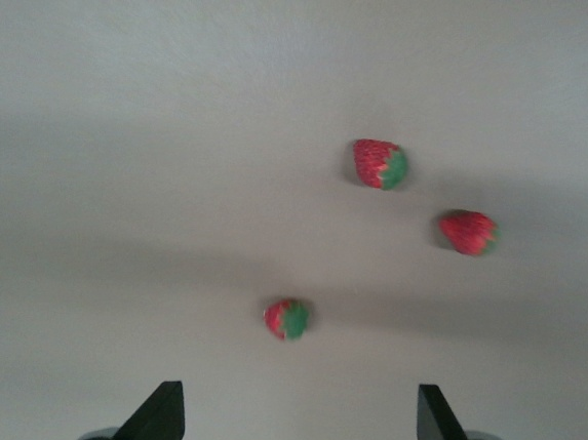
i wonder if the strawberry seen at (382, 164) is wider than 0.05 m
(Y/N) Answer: N
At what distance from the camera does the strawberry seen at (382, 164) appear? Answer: 0.252 m
